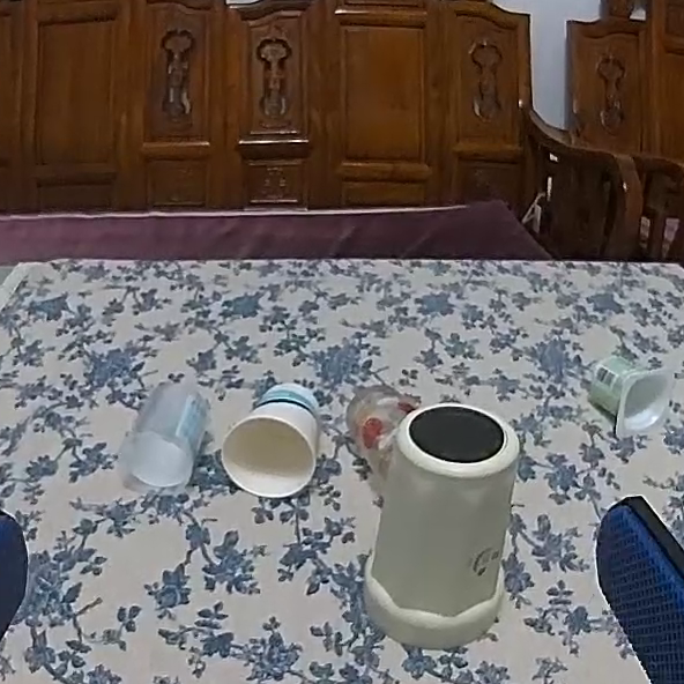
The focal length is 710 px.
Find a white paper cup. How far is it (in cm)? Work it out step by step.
Pixel: (272, 448)
Opposite edges: (247, 413), (313, 476)
Size in pixels = √((313 - 247)² + (476 - 413)²) = 91 px
Actual size ≈ 6.9 cm
Depth = focal length × actual size / size in pixels = 710 × 6.9 / 91 = 53.8 cm
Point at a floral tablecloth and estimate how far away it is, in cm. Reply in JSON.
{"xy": [268, 679], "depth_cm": 37.6}
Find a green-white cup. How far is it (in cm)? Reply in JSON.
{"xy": [634, 392], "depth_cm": 59.5}
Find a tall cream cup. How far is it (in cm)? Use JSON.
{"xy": [443, 523], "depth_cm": 36.2}
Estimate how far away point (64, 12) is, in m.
1.49
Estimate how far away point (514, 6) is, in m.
1.55
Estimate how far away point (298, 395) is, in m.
0.57
